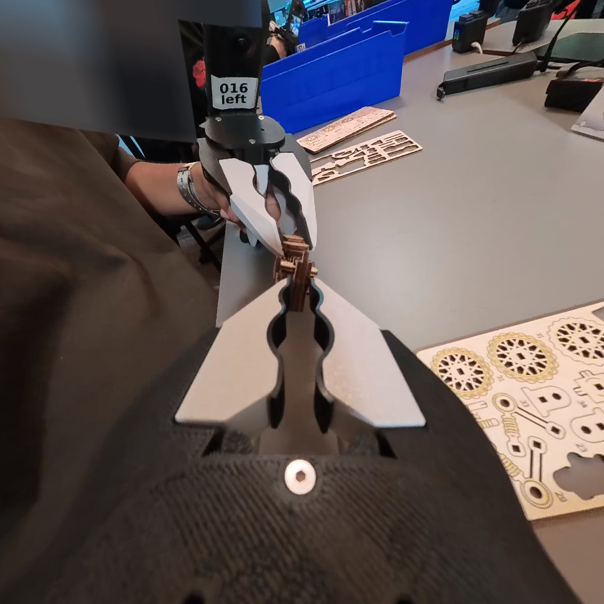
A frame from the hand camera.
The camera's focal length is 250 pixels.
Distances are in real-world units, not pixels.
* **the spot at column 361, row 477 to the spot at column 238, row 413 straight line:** 3.3 cm
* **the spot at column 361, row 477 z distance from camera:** 5.0 cm
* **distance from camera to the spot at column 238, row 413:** 6.5 cm
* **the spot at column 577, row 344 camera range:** 15.2 cm
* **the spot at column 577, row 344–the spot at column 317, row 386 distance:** 17.8 cm
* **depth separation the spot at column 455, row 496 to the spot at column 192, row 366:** 3.1 cm
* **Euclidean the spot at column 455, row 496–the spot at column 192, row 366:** 7.2 cm
